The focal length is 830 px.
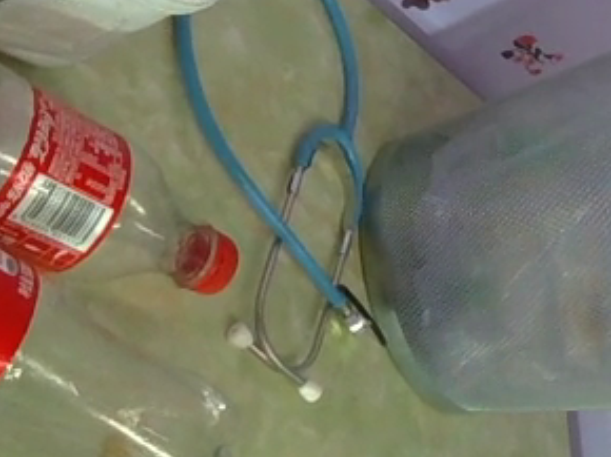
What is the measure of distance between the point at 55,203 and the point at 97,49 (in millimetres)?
100

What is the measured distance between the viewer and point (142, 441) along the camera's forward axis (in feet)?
1.049

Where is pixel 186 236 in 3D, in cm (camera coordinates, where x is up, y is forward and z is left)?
(-0.4, 37.0, 5.2)

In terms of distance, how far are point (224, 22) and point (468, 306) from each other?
226mm

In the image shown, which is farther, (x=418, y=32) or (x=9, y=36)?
(x=418, y=32)

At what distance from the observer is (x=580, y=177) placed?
1.506 feet

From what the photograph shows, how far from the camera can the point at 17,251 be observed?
304 millimetres

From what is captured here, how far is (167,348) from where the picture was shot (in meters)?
0.400

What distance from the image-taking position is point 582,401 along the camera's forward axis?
517 millimetres

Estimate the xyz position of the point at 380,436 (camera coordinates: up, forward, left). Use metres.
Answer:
(-0.131, 0.522, -0.048)

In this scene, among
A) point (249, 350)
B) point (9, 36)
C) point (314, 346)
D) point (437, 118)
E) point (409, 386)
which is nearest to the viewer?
point (9, 36)

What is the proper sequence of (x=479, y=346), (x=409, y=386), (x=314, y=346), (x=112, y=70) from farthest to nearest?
(x=409, y=386) > (x=479, y=346) > (x=314, y=346) > (x=112, y=70)

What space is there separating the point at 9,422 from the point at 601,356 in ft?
1.078

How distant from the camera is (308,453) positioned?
0.465 metres

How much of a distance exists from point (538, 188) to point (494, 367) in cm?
12.0

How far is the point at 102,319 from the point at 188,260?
46mm

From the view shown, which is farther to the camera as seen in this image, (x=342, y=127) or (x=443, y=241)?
(x=342, y=127)

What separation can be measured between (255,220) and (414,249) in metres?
0.113

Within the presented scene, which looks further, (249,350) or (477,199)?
(477,199)

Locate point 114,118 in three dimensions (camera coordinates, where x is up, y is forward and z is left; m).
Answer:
(0.053, 0.407, 0.092)

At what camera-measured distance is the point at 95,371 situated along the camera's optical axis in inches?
11.89

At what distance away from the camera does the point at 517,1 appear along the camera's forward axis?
67.6 cm

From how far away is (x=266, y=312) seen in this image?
18.17 inches
